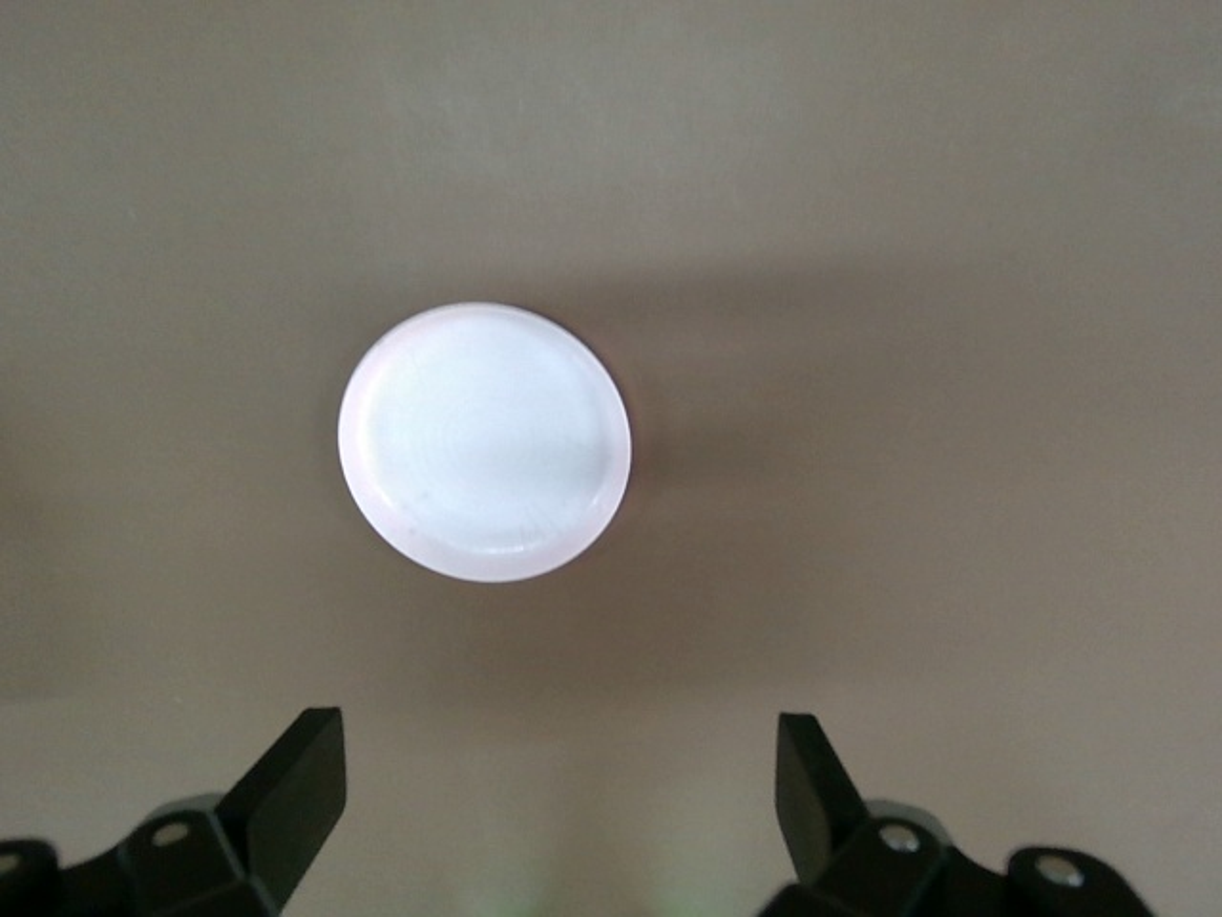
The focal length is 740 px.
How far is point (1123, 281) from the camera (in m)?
0.456
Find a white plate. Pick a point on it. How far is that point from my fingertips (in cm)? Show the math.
Where the fingertips would meet: pixel (567, 730), depth ≈ 16.4 cm
White plate: pixel (485, 440), depth ≈ 48.2 cm
Forward = object depth - fingertip depth = 48.2 - 16.4 = 31.8 cm
Right of the fingertips ≈ -7.4 cm
Down from the fingertips ≈ -7.4 cm
Distance = sqrt(forward^2 + right^2 + down^2) = sqrt(31.8^2 + (-7.4)^2 + (-7.4)^2) = 33.5 cm
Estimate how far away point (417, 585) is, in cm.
52.2
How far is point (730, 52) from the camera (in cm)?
41.3
